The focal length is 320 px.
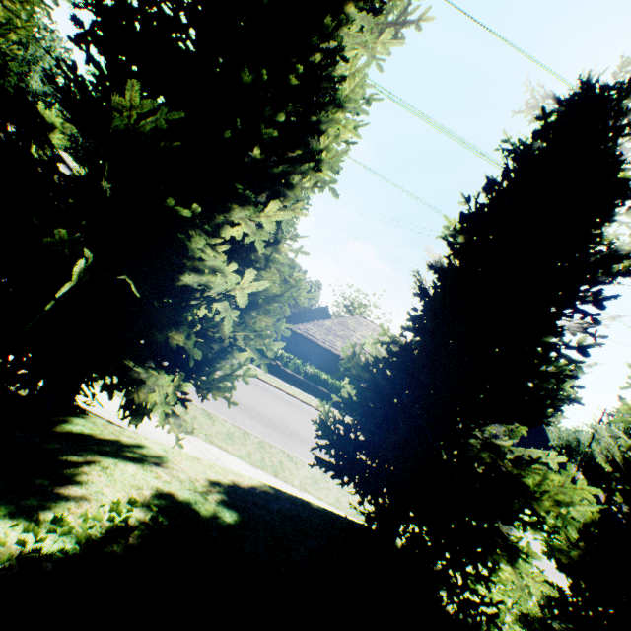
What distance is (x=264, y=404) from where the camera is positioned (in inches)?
545

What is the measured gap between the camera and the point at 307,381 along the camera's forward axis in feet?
72.8

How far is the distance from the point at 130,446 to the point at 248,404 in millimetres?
8211

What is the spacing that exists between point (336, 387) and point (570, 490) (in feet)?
64.0

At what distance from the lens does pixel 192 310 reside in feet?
10.4

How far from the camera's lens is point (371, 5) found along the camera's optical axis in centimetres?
484

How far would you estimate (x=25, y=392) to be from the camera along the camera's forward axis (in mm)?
5926

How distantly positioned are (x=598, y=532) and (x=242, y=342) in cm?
750

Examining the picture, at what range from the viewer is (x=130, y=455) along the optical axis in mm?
4355

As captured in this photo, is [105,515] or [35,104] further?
[35,104]

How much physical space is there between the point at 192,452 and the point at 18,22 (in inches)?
338

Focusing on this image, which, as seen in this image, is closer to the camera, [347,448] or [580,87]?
[347,448]

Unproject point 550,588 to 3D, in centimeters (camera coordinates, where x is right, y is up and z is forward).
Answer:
(307, -356, 412)

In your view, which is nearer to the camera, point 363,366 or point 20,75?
point 363,366

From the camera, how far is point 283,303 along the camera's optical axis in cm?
430

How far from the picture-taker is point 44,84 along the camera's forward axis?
54562 mm

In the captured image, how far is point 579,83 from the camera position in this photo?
17.5ft

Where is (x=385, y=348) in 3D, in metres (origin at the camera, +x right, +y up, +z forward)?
(1.34, -0.63, 6.01)

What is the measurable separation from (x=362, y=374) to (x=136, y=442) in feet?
11.9

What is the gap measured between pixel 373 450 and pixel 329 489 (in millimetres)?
4269

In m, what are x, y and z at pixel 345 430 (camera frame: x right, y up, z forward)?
(0.51, -1.94, 5.34)

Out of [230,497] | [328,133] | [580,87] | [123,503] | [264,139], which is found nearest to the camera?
[123,503]

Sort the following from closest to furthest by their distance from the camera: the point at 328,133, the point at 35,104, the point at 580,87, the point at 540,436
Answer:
1. the point at 328,133
2. the point at 580,87
3. the point at 35,104
4. the point at 540,436
